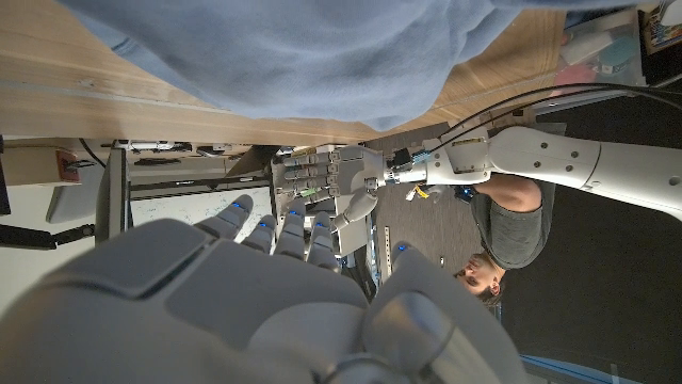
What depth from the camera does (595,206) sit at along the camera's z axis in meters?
1.28

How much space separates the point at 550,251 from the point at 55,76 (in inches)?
79.70

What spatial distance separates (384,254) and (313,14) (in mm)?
2300

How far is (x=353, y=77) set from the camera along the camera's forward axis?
6.41 inches

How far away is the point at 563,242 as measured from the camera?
4.538 ft

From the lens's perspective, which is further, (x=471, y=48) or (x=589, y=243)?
(x=589, y=243)

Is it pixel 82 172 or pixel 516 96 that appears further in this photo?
pixel 82 172

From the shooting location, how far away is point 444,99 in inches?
21.17

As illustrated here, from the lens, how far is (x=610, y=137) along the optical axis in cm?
117.3

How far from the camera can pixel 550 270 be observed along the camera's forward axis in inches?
56.56

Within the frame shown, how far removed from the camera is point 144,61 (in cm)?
20.8

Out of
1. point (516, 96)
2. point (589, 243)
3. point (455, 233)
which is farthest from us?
point (455, 233)

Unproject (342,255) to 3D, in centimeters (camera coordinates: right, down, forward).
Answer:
(5.5, 46.5, 205.9)

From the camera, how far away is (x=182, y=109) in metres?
0.40

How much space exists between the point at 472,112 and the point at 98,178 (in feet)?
5.02

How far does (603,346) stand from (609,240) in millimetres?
565

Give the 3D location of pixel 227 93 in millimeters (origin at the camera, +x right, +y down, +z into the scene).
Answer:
(-75, -67, 163)

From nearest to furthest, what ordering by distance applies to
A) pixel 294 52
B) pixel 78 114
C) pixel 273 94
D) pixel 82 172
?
pixel 294 52 < pixel 273 94 < pixel 78 114 < pixel 82 172

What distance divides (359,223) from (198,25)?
2.18 metres

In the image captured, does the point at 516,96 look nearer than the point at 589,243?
Yes

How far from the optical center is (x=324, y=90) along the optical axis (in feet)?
0.55

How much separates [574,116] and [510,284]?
99.0 cm

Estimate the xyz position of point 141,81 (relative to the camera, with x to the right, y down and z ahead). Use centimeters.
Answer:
(-24.2, -13.3, 29.2)
